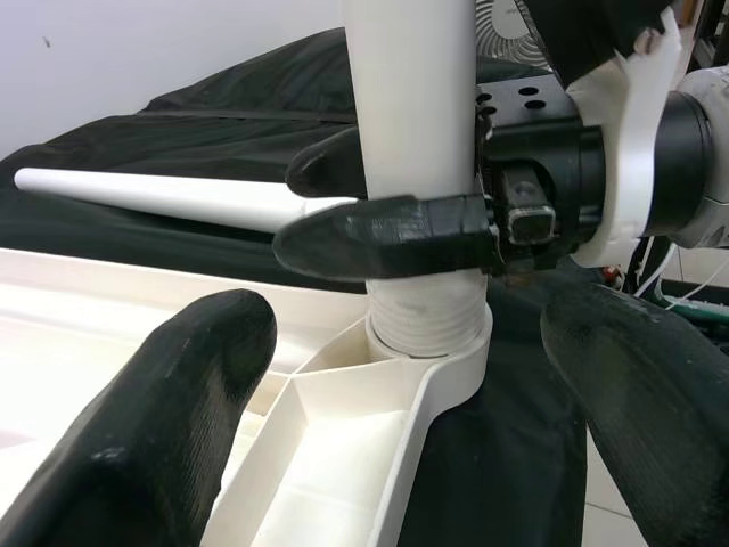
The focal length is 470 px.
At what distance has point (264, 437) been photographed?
188 millimetres

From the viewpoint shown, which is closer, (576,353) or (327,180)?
(576,353)

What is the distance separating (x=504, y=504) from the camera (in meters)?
0.184

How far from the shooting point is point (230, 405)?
0.080 meters

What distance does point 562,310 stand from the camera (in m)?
0.093

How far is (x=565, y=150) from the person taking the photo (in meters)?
0.123

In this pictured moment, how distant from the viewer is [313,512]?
0.584 feet

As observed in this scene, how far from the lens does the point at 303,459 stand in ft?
0.646

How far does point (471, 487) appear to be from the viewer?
19.1 cm

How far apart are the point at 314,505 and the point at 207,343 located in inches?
5.28

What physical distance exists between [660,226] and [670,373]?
3.98 inches

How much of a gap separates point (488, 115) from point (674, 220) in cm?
7.0

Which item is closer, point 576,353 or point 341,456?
point 576,353

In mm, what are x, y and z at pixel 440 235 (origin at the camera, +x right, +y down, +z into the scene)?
(21, -12, 136)

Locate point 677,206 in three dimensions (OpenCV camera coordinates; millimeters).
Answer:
(95, -21, 141)

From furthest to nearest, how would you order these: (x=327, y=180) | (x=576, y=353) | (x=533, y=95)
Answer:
1. (x=327, y=180)
2. (x=533, y=95)
3. (x=576, y=353)

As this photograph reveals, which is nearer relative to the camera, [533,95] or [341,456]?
[533,95]

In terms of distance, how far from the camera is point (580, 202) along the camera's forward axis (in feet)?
0.438

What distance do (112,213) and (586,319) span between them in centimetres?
44.4

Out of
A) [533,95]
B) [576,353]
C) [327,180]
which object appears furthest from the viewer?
[327,180]

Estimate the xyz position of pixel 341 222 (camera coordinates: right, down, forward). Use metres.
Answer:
(-0.009, -0.016, 0.139)

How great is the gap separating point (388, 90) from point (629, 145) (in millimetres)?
67

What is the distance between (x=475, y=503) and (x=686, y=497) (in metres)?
0.139
